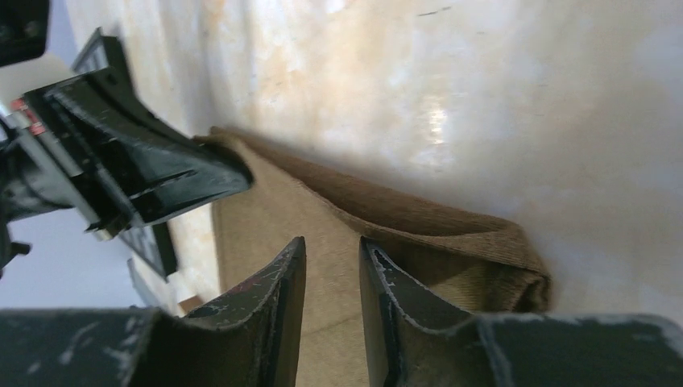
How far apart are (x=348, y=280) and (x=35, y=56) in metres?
0.237

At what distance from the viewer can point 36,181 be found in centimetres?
22.8

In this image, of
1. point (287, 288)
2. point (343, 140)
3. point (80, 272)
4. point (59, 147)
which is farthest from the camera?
point (80, 272)

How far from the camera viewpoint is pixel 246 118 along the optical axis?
0.237 meters

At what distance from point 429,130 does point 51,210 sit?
0.895 feet

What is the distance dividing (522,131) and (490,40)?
0.031m

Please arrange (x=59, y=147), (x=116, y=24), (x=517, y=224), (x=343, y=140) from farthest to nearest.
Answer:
(x=116, y=24) → (x=59, y=147) → (x=343, y=140) → (x=517, y=224)

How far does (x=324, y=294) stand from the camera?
0.689 ft

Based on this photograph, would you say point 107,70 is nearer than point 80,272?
Yes

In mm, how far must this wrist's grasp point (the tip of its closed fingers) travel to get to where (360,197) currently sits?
29

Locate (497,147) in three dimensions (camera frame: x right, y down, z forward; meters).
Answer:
(0.053, -0.017, 0.118)

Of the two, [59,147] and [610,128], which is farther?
[59,147]

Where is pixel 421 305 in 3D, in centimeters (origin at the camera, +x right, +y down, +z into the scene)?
(1.8, 2.5, 7.8)

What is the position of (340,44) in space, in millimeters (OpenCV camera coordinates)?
(-1, -69, 158)

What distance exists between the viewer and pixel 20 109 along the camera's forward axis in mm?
193

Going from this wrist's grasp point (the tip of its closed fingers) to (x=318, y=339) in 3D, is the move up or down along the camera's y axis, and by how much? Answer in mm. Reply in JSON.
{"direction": "down", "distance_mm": 74}

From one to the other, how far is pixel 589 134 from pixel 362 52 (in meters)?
0.091

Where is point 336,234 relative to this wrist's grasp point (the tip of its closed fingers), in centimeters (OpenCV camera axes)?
(0.1, 0.0, 3.9)

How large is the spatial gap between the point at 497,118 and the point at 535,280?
5.6 centimetres

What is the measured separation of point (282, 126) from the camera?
0.685ft

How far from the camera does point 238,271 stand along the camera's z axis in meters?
0.291

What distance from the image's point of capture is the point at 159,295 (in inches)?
25.24

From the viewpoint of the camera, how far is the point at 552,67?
10.0 cm

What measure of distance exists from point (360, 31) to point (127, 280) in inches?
35.69

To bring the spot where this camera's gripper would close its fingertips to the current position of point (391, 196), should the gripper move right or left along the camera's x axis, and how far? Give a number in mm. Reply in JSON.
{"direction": "right", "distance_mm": 26}

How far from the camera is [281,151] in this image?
0.708 ft

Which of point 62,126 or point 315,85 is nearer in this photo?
point 315,85
